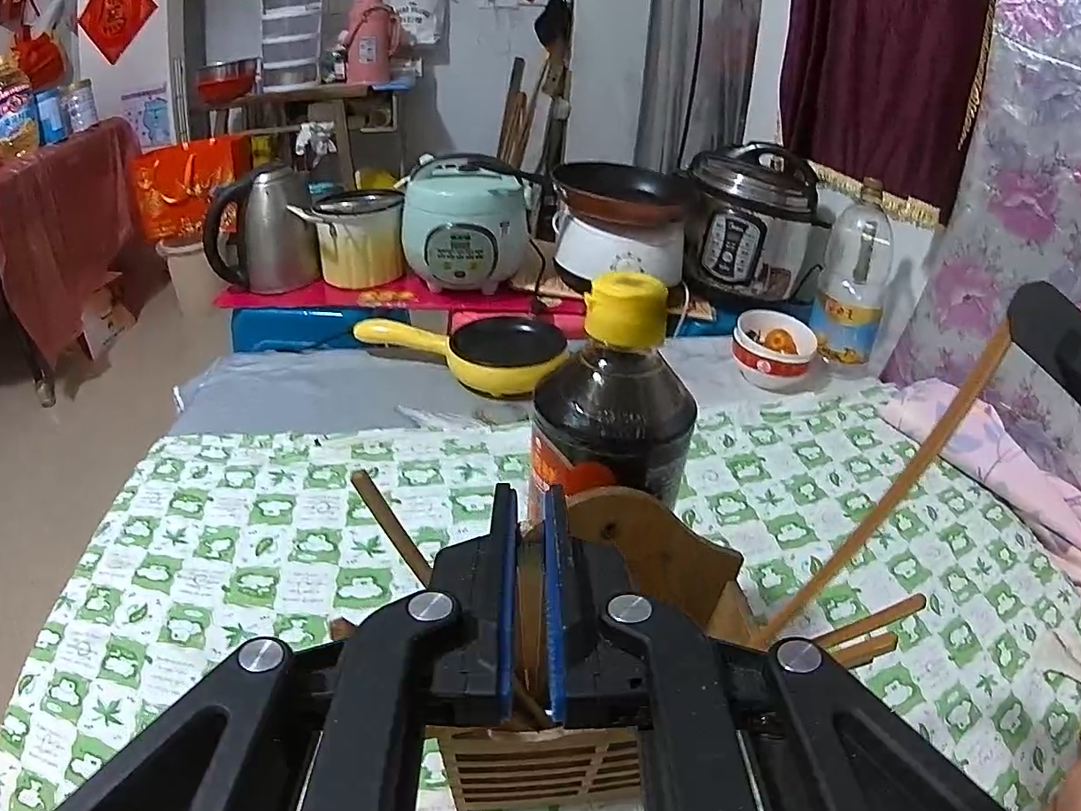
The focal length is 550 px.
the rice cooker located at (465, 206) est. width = 205 mm
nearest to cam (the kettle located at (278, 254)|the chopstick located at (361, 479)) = The chopstick
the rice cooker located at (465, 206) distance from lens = 824 mm
